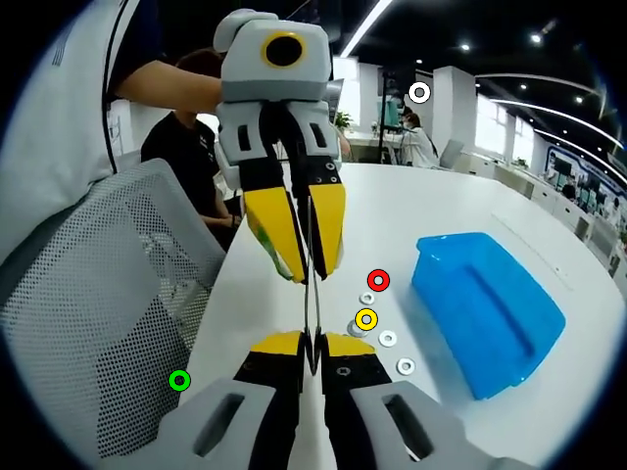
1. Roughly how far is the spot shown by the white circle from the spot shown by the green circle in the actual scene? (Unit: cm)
509
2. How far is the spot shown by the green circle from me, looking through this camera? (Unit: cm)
14
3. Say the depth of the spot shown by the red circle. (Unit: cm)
22
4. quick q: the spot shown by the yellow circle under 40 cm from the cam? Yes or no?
Yes
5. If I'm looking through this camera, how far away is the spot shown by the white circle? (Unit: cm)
319
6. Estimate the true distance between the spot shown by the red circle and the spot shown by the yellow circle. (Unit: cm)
6
